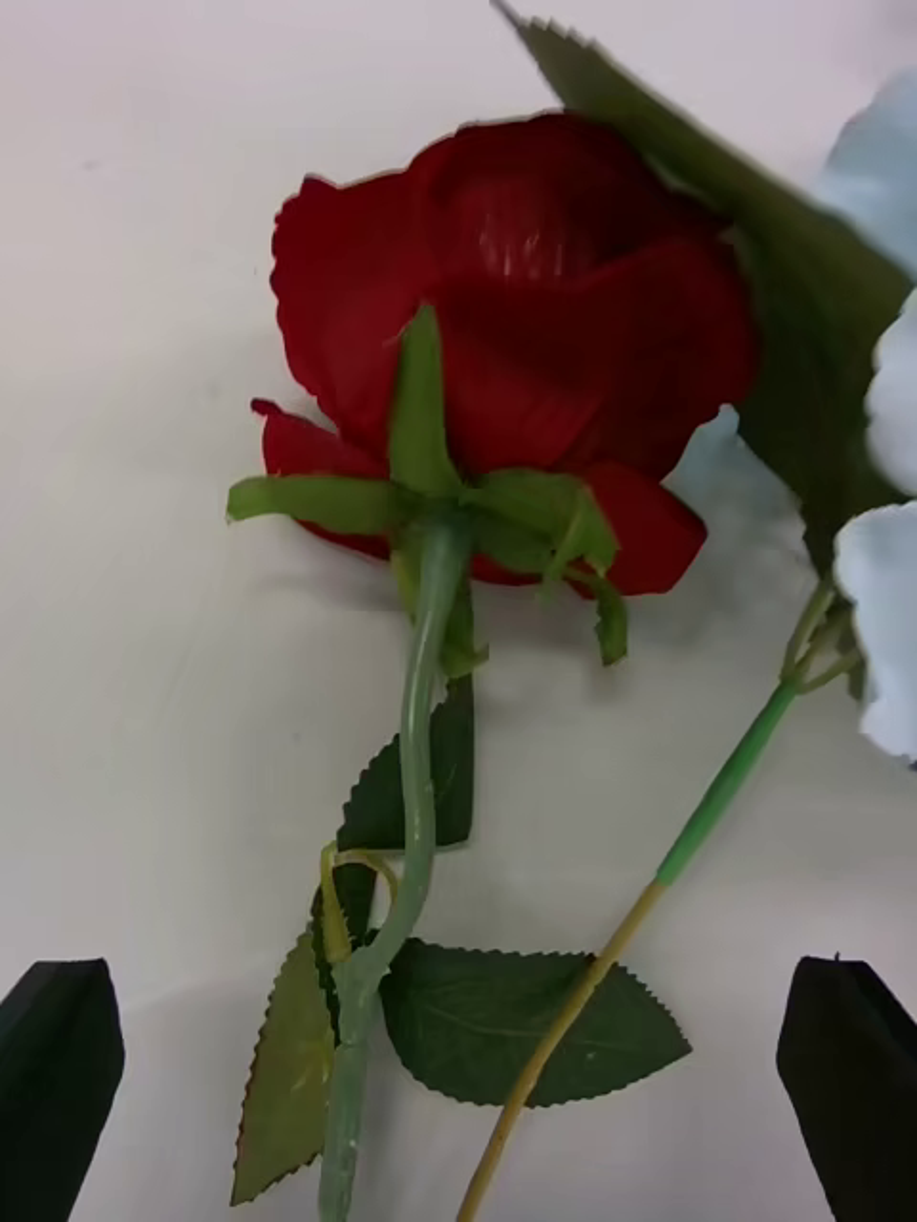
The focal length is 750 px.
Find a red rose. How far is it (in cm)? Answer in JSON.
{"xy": [562, 294], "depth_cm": 10.3}
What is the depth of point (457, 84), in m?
0.192
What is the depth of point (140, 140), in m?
0.173
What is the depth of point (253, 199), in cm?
17.6
